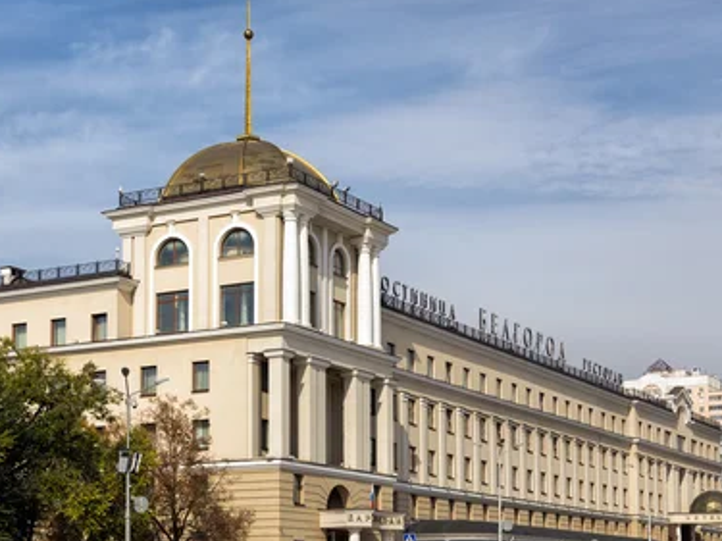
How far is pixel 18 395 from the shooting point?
63282 mm

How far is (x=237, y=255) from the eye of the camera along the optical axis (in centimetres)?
7846

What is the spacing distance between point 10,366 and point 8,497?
8.16 meters

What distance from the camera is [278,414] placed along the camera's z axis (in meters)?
74.3

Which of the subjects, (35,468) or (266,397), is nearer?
(35,468)

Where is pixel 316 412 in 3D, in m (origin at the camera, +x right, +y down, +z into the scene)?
(-2.36, 7.58, 77.41)

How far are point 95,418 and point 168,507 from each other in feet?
20.3

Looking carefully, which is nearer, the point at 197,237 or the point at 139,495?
the point at 139,495

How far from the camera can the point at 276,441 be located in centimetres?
7413

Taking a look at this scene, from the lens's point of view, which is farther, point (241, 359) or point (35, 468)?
point (241, 359)

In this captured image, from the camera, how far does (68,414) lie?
64.3 metres

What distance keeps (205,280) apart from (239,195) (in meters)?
4.99

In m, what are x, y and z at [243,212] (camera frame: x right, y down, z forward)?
(-6.32, -3.10, 78.35)

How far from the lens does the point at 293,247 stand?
7687 cm

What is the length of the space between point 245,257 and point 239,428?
369 inches

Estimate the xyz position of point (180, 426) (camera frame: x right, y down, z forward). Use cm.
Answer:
(-865, 745, 6929)

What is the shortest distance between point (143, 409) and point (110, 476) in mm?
12448

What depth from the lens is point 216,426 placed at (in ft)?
249

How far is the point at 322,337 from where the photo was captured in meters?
77.7

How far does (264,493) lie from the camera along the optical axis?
242ft

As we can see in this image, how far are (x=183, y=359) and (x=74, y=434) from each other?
13.5 meters
